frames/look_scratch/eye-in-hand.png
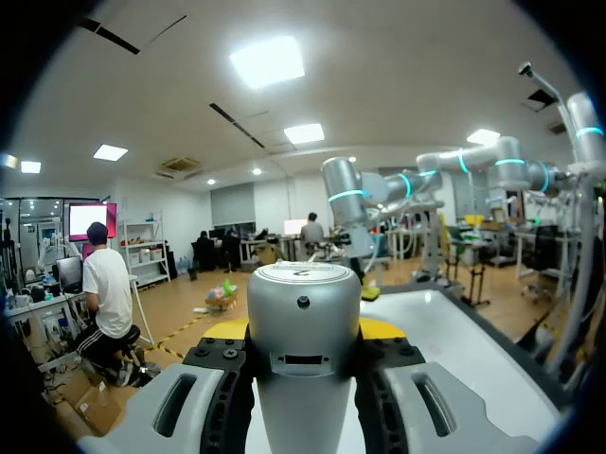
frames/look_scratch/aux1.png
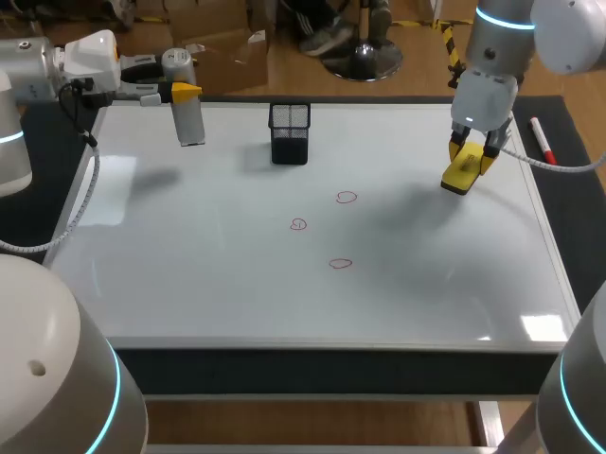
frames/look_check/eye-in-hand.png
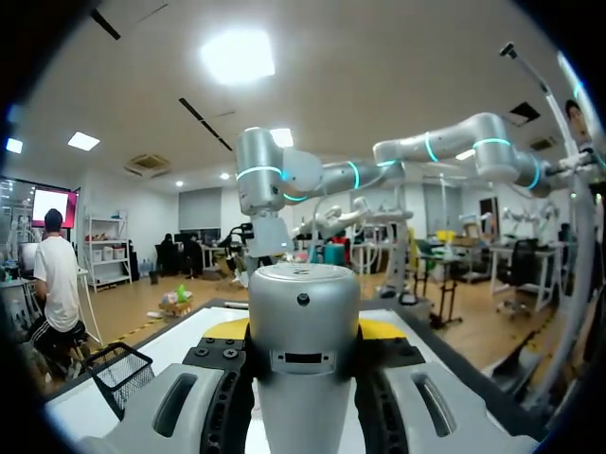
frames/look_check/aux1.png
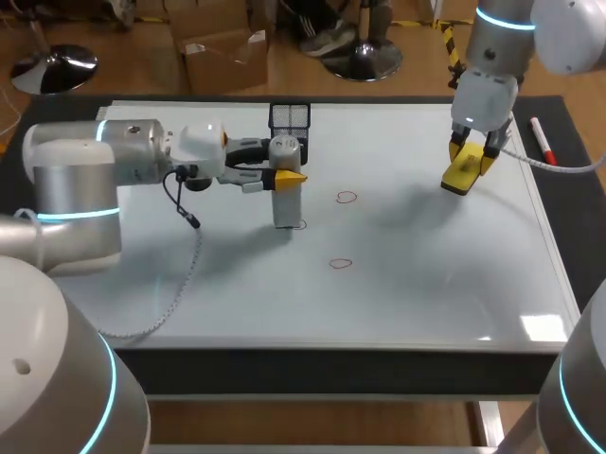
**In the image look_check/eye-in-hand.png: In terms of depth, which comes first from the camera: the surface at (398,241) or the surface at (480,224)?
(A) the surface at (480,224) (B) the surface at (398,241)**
B

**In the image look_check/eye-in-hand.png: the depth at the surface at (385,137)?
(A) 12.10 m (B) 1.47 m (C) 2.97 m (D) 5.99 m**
C

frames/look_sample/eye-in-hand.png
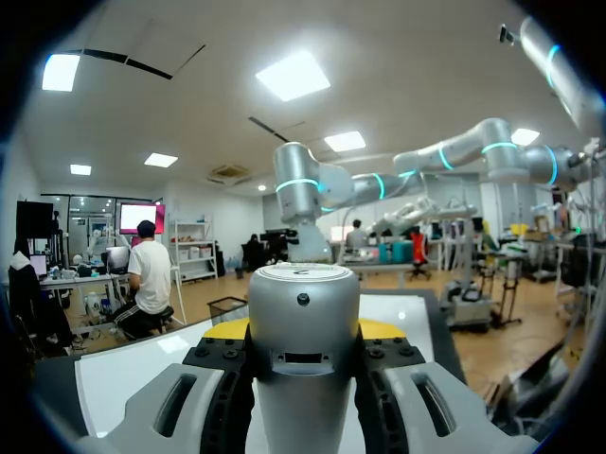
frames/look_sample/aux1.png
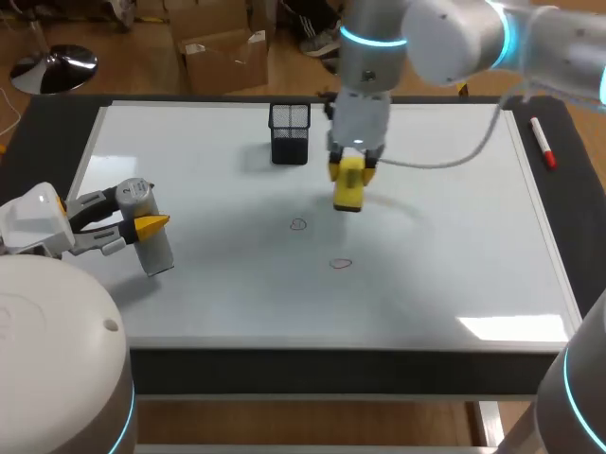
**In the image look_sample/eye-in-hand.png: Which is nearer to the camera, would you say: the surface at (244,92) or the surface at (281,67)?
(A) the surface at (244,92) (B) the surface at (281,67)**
B

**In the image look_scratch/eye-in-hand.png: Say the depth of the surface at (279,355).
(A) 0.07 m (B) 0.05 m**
A

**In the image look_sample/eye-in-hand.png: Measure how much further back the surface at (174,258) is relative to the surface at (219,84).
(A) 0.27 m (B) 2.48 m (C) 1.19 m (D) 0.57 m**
B

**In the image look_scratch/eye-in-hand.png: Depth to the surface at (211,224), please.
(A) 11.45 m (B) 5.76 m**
B

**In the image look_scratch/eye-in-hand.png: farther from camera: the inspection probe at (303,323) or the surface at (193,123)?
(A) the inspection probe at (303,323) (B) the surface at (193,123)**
B

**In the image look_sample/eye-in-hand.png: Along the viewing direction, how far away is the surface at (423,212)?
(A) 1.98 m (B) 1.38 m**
B

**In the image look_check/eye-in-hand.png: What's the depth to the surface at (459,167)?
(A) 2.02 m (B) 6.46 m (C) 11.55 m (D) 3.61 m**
D

